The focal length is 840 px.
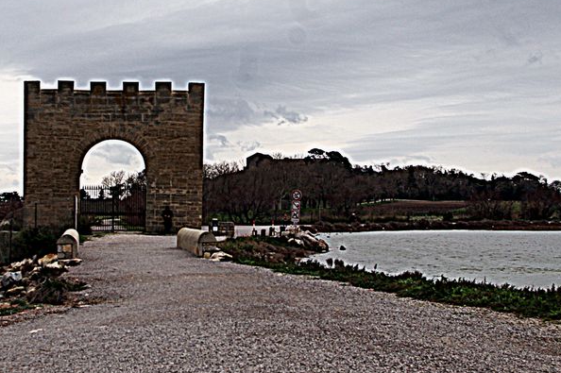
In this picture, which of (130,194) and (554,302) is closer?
(554,302)

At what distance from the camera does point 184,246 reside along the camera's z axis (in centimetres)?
2126

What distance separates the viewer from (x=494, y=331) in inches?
361

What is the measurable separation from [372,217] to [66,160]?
117 ft

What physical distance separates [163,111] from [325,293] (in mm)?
16804

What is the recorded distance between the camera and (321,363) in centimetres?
718

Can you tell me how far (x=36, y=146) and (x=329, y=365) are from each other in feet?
73.9

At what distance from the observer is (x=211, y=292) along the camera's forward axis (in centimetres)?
1211

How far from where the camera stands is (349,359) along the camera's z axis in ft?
24.2

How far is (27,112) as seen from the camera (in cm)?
2773

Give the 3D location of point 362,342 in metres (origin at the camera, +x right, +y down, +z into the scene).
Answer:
(0.78, 1.51, 8.25)

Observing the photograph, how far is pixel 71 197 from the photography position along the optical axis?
27.7 m

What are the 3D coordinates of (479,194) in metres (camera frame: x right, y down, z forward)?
(18.41, 0.77, 79.77)

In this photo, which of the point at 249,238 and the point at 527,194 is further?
the point at 527,194

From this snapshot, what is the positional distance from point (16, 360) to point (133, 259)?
10.6m

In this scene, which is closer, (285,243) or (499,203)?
(285,243)

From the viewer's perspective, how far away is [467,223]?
193 ft

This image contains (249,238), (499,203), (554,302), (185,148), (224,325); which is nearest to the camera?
(224,325)

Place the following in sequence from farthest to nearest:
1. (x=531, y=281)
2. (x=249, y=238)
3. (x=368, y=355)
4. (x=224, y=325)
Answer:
(x=249, y=238)
(x=531, y=281)
(x=224, y=325)
(x=368, y=355)

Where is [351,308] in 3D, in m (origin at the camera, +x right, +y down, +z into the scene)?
(0.89, 1.54, 10.75)

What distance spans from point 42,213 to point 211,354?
70.7ft

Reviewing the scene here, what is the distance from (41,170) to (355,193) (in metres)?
47.7

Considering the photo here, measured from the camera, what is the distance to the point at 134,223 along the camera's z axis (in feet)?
102
